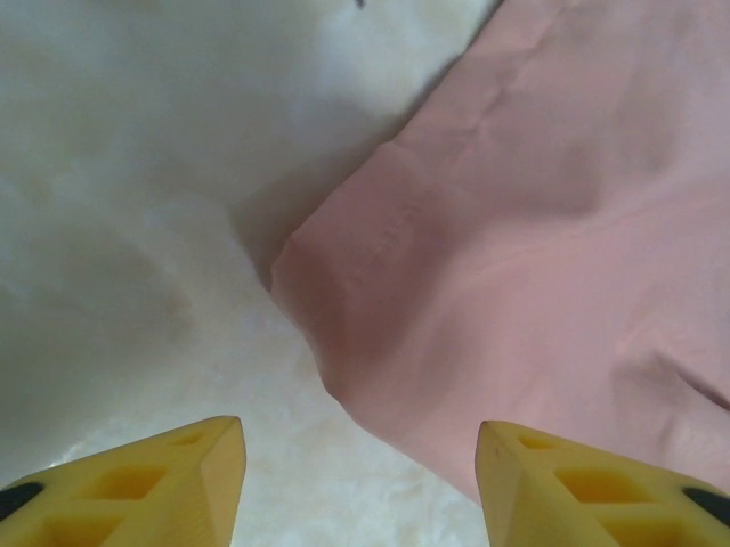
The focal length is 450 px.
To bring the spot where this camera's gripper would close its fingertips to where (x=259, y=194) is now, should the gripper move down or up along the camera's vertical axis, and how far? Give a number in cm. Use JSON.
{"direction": "up", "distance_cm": 5.6}

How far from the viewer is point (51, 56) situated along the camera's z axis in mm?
87

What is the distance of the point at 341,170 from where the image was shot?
0.130 meters

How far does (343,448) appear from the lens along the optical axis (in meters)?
0.146

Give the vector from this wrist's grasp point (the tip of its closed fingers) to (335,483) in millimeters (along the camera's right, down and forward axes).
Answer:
(-8, 33, 53)

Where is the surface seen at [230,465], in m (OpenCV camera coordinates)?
(-0.024, 0.036, 0.085)

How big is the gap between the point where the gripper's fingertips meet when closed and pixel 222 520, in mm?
30

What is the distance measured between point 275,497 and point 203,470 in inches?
2.80

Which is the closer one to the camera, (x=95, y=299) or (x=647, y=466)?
(x=647, y=466)

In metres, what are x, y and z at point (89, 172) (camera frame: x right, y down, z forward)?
(-0.056, -0.022, 0.093)

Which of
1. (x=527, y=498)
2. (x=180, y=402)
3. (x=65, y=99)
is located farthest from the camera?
(x=180, y=402)

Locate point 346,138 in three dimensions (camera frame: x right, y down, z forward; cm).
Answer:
(-0.3, -4.0, 12.9)

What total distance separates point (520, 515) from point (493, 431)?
0.053 ft

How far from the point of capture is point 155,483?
7.1 cm

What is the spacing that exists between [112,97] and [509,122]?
119 mm

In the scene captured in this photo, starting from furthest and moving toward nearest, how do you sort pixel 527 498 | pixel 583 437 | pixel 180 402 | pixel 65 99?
1. pixel 583 437
2. pixel 180 402
3. pixel 65 99
4. pixel 527 498

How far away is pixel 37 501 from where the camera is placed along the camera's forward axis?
60 mm

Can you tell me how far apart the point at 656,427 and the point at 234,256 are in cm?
25.4

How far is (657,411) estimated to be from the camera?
0.816 ft

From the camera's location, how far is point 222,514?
0.081 meters

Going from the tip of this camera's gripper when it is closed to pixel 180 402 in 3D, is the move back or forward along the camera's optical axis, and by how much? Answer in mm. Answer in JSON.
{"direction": "forward", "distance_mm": 19}

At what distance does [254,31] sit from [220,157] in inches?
1.27

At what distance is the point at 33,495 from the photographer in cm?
6.1

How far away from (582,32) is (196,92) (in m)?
0.149

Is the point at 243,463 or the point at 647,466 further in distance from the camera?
the point at 243,463

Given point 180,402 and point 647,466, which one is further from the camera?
point 180,402

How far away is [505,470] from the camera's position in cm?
7.7
